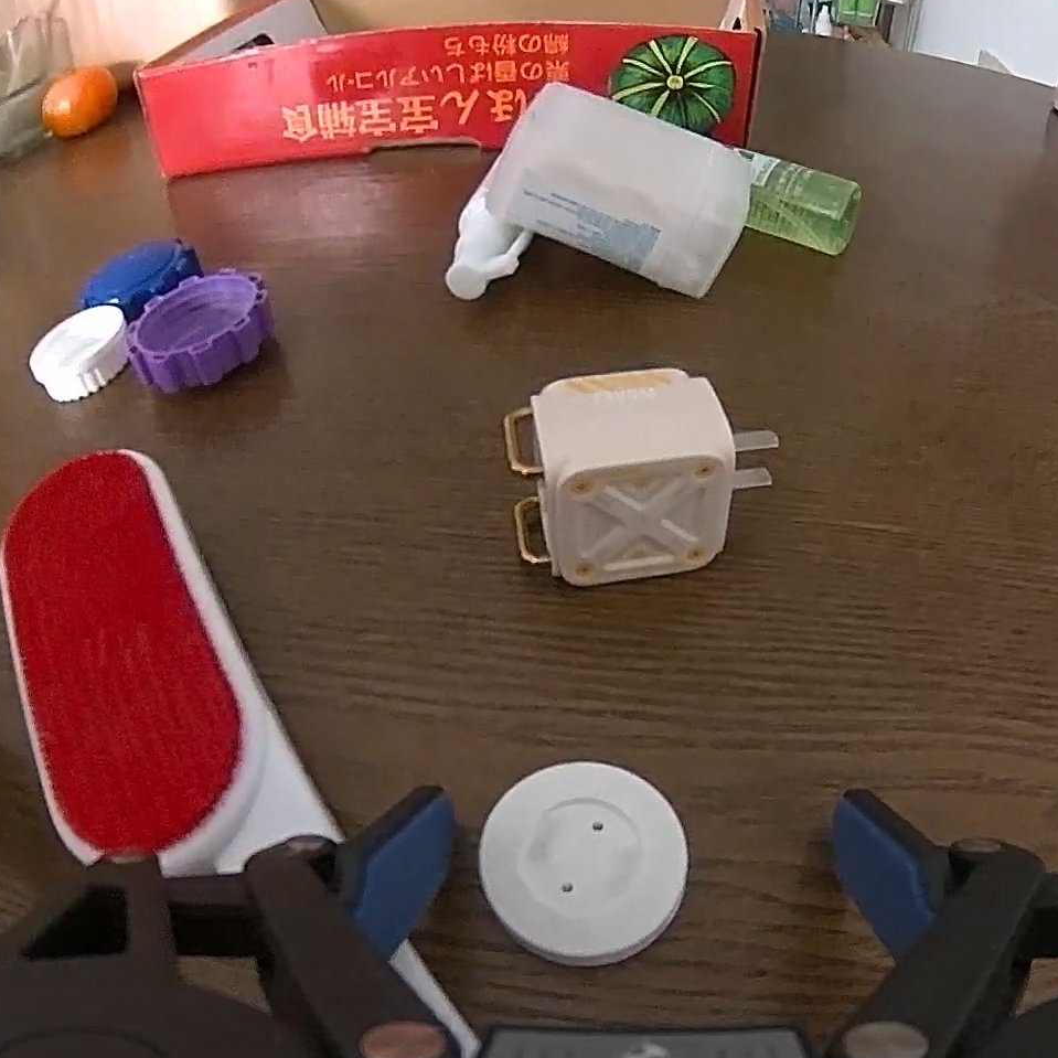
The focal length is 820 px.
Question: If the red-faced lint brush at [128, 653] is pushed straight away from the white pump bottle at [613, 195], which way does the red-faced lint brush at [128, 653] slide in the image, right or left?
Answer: left

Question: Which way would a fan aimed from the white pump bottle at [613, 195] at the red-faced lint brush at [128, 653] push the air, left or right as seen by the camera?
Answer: left

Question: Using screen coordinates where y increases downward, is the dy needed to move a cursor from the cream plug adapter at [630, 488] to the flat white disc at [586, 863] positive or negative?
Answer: positive

